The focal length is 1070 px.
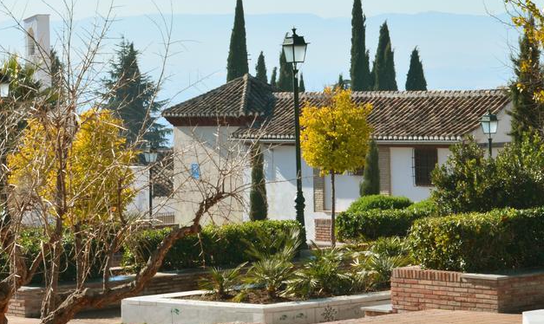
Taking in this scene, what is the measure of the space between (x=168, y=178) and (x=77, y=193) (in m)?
1.28

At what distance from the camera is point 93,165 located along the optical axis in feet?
27.8

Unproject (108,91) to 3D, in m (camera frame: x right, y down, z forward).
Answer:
(-1.22, -0.53, 8.01)

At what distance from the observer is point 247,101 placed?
141 feet

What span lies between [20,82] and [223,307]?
20.6 ft

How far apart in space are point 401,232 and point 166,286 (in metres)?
9.07

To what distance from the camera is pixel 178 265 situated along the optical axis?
19.1 meters

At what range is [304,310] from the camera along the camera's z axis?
48.5ft

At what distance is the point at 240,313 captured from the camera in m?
14.7

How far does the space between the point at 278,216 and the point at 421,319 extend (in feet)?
93.4

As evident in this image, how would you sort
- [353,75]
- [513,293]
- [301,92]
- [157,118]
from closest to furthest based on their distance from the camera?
[157,118]
[513,293]
[301,92]
[353,75]

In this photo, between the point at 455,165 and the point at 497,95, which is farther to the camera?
the point at 497,95

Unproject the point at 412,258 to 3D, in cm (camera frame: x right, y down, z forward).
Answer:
(208, 143, 1581)

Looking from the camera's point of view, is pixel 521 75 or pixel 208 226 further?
pixel 521 75

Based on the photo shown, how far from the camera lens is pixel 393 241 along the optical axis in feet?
60.8

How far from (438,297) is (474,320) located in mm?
1218

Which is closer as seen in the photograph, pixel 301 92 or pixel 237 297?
pixel 237 297

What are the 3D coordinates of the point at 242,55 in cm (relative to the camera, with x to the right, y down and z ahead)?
(-166, -603, 5999)

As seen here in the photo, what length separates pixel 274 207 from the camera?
138ft

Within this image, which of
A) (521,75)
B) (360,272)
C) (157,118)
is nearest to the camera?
(157,118)

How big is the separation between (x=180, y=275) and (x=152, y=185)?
1016 cm

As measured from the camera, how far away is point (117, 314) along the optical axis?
17.9 metres

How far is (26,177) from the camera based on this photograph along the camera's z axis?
7.40 m
